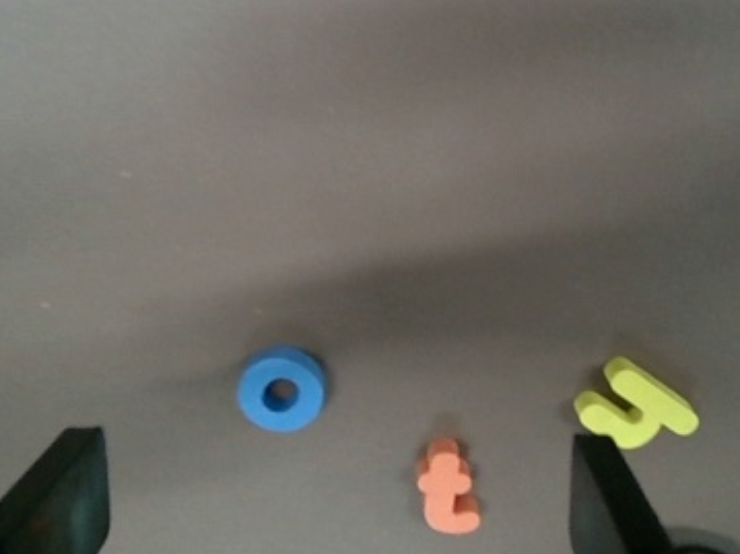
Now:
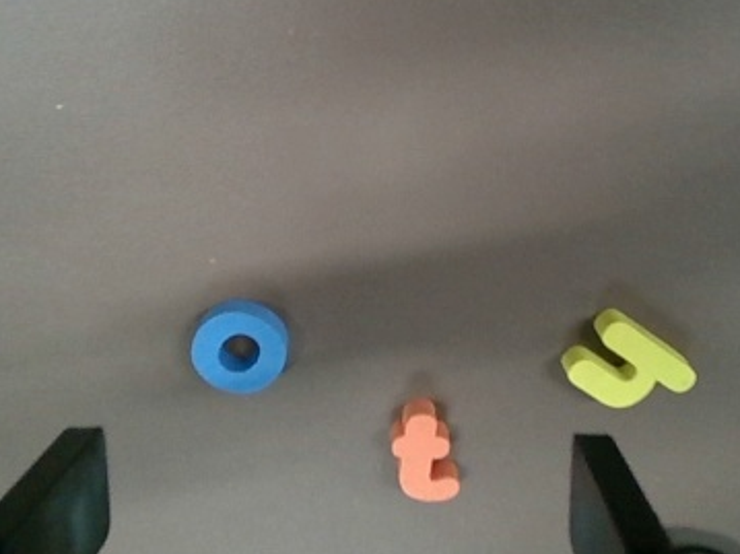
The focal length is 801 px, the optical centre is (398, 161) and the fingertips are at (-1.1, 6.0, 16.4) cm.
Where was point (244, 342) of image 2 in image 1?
[285, 385]
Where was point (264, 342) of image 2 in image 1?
[304, 386]
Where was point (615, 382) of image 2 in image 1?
[623, 424]
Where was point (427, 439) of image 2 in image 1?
[450, 476]
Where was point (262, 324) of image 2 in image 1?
[302, 369]
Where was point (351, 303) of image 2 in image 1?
[382, 349]
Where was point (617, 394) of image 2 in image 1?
[625, 436]
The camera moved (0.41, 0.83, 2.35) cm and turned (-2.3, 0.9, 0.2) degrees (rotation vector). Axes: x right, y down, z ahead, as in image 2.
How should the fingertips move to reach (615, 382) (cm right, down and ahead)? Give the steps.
Match in image 1: (623, 424)
Lens distortion: small
Corrected for the turn = (623, 424) rotated by (2.3, -0.9, -0.2) degrees = (608, 387)
Parallax in x = 608 - 615 = -7 px, too small to triangulate
Depth ≈ 22.3 cm
Right of the camera = (x - centre x) · depth / focal length = (615 - 398) · 22.3 / 801 = 6.0 cm
Down from the camera = (y - centre y) · depth / focal length = (382 - 161) · 22.3 / 801 = 6.2 cm
Offset = (right, down, depth) - fingertips = (6.0, 6.2, 22.3) - (-1.1, 6.0, 16.4) = (7.1, 0.2, 5.9) cm
Is that point where the fingertips would close? no
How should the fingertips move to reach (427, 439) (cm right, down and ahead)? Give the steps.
Match in image 1: (450, 476)
Lens distortion: small, but the shift is too small to rely on once the turn is undone
Depth ≈ 22.4 cm
Right of the camera = (x - centre x) · depth / focal length = (427 - 398) · 22.4 / 801 = 0.8 cm
Down from the camera = (y - centre y) · depth / focal length = (439 - 161) · 22.4 / 801 = 7.8 cm
Offset = (right, down, depth) - fingertips = (0.8, 7.8, 22.4) - (-1.1, 6.0, 16.4) = (1.9, 1.8, 6.0) cm
Is that point where the fingertips would close? no
